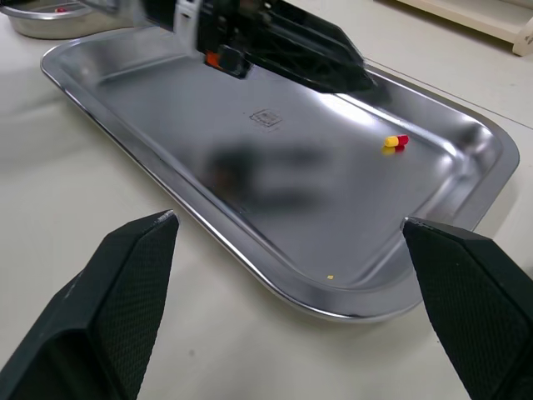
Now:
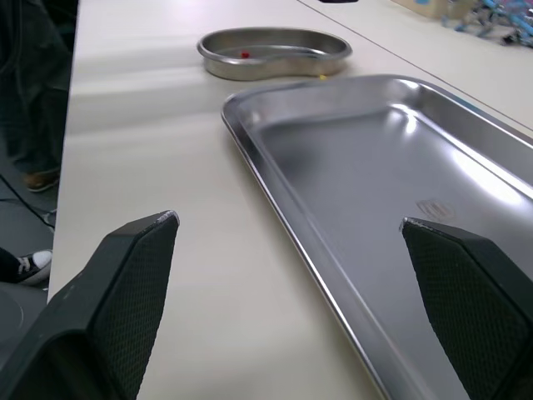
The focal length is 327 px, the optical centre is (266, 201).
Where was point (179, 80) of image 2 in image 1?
out of view
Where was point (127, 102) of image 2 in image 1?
out of view
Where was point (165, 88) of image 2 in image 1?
out of view
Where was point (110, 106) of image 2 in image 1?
out of view
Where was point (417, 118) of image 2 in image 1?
hidden
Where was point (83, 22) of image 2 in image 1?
out of view
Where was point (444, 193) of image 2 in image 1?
[272, 103]
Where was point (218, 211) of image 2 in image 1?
[66, 163]
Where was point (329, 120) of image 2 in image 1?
[164, 63]
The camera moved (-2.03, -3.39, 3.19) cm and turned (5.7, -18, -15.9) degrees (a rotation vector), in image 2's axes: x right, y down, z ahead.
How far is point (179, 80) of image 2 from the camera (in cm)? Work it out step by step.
In image 1: out of view, so can't triangulate
Depth by eye ≈ 35.9 cm
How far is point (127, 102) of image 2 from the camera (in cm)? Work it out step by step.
In image 1: out of view, so can't triangulate
Depth by eye ≈ 31.7 cm
